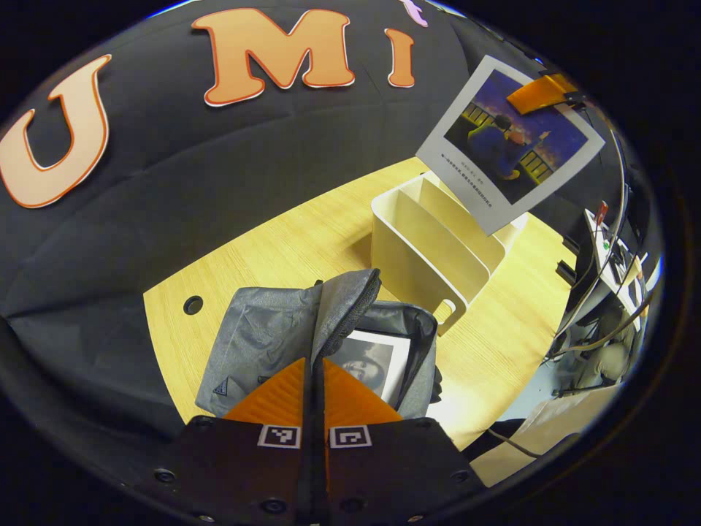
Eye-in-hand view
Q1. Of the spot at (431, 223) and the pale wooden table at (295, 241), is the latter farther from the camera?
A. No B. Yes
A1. B. Yes

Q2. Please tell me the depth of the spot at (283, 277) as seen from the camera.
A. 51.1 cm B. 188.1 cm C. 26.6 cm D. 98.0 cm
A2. A. 51.1 cm

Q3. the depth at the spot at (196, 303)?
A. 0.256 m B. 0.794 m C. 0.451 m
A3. C. 0.451 m

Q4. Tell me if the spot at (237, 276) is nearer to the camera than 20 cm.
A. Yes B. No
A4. B. No

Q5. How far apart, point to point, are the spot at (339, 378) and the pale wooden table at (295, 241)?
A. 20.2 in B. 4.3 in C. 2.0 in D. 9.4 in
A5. A. 20.2 in

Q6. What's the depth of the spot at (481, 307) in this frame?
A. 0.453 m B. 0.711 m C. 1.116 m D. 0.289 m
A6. A. 0.453 m

